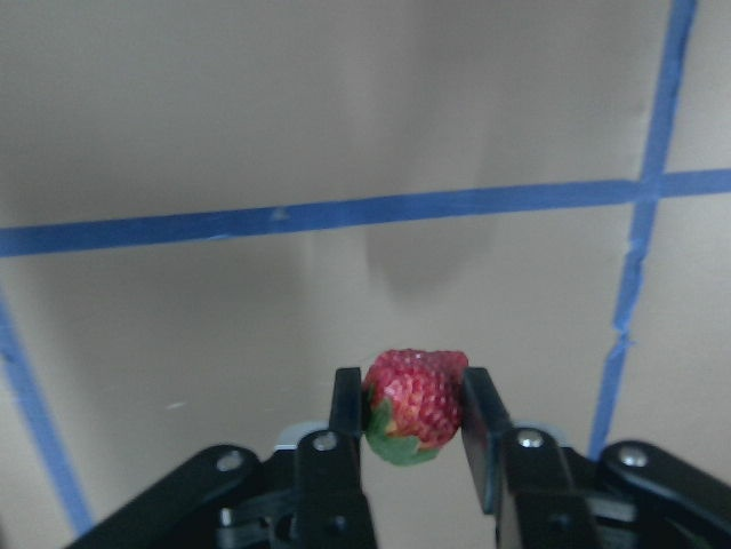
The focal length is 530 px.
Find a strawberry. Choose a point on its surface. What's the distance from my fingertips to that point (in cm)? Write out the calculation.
Where the fingertips would meet: at (412, 402), depth ≈ 15.9 cm
Strawberry: at (412, 386), depth ≈ 14.2 cm
Forward = object depth - fingertip depth = 14.2 - 15.9 = -1.7 cm
Right of the fingertips ≈ -0.1 cm
Down from the fingertips ≈ -0.8 cm
Distance = sqrt(forward^2 + right^2 + down^2) = sqrt((-1.7)^2 + (-0.1)^2 + (-0.8)^2) = 1.9 cm
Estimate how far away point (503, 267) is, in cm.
20.5
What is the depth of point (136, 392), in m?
0.203
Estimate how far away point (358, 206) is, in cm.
18.5
